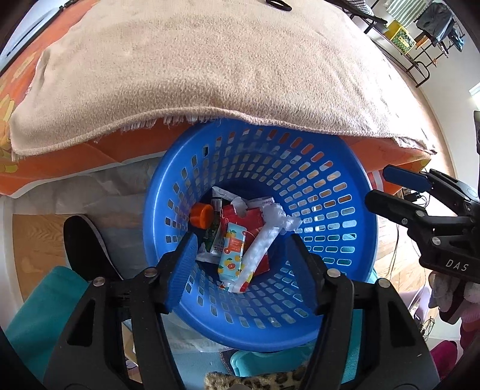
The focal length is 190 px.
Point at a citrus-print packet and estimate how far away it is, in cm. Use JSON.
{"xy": [232, 252], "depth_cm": 29.3}
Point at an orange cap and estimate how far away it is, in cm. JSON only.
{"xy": [201, 214], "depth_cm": 30.8}
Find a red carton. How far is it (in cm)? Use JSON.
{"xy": [255, 222], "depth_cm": 33.4}
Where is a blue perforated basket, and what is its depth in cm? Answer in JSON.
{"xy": [330, 192], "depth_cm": 24.8}
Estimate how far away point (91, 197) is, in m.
0.326
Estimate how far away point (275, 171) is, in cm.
31.3
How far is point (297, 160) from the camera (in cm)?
26.1
